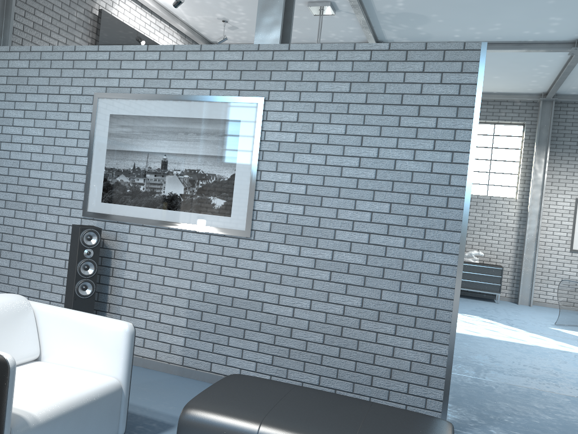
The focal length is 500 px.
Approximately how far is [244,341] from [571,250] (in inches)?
319

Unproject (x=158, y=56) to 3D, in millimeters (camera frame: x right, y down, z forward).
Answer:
(-1012, -1245, 3893)

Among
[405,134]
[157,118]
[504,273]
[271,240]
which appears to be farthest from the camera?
[504,273]

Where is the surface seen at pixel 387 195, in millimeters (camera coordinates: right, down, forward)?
(652, -144, 3312)

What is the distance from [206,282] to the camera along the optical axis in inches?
147

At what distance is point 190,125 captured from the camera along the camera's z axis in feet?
12.4

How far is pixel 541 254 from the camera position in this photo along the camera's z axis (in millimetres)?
9594

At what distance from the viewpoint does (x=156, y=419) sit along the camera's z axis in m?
2.99

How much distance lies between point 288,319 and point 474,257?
710 centimetres

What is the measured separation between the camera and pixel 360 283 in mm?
3358

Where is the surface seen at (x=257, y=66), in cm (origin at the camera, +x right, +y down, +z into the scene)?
(-23, -109, 363)

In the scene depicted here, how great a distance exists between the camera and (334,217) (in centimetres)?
342

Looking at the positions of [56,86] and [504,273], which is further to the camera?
[504,273]

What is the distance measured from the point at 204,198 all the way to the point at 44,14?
3.33 meters

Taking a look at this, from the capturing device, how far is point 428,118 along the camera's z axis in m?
3.24

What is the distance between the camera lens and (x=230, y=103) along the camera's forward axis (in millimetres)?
3675

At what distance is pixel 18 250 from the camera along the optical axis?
14.1 ft

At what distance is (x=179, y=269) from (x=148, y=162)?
869 millimetres

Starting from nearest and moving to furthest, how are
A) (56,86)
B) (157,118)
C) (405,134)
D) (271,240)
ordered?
1. (405,134)
2. (271,240)
3. (157,118)
4. (56,86)

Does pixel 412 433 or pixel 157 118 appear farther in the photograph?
pixel 157 118

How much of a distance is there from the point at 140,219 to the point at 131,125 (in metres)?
0.75

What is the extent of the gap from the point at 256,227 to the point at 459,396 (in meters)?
2.11
